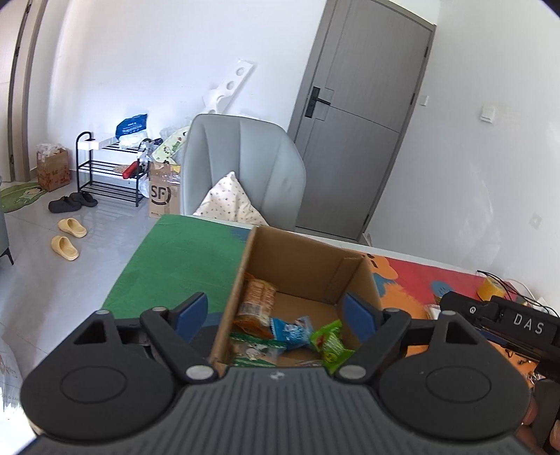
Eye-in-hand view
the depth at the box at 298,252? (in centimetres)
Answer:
~33.8 centimetres
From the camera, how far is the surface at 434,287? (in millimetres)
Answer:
~508 millimetres
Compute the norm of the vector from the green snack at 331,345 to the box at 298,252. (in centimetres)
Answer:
~12.7 centimetres
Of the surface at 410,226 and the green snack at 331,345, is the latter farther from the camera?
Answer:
No
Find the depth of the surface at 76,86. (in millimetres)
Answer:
~1422 millimetres
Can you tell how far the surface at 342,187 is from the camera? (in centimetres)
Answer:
~198.8 centimetres
